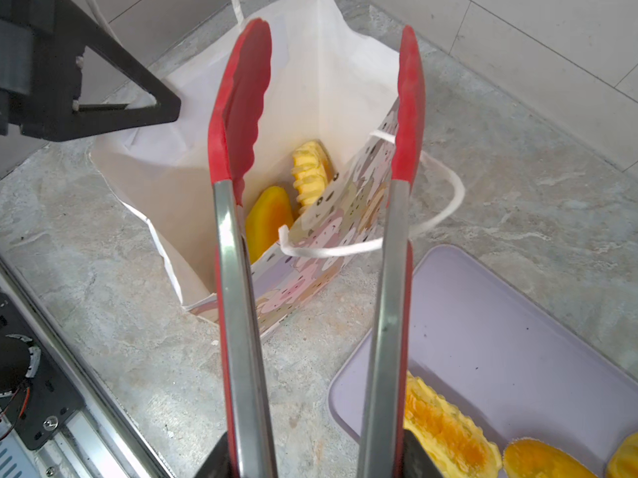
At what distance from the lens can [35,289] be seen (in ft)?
1.479

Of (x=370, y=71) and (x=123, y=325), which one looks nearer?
(x=370, y=71)

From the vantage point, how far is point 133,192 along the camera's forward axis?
0.785 ft

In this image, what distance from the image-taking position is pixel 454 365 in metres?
0.411

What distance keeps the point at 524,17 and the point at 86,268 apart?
704 mm

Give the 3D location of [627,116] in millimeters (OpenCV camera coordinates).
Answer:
(434, -160, 484)

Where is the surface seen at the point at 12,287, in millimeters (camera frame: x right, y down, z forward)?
(-421, 62, 447)

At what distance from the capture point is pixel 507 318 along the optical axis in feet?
1.414

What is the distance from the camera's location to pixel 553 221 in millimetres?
482

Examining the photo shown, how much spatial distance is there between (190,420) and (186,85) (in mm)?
348

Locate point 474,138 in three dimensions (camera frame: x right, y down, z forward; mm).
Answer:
(242, -145, 531)

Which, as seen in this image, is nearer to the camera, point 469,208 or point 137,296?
point 137,296

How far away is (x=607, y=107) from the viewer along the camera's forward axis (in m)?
0.497

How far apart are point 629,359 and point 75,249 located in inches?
29.71

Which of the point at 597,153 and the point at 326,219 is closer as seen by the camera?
the point at 326,219

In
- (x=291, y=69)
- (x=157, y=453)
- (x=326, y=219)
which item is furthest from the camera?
(x=157, y=453)

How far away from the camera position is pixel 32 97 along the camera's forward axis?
169mm

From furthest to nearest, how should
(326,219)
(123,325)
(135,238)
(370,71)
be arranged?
(135,238), (123,325), (370,71), (326,219)

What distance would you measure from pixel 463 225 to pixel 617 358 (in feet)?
0.796

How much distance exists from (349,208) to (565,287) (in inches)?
14.69

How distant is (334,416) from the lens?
0.387m

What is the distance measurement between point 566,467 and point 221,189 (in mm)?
432

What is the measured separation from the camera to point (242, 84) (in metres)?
0.123
